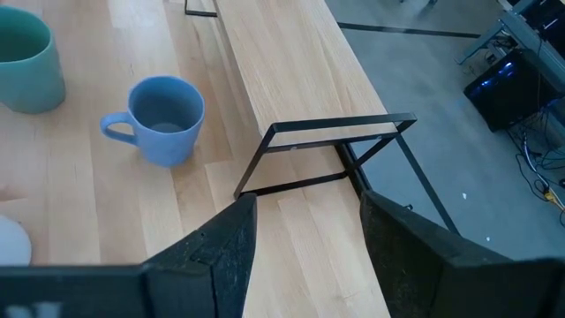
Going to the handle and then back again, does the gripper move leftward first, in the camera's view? yes
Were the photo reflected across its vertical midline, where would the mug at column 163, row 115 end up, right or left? right
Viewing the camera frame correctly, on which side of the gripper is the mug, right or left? left
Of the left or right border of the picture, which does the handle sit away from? right
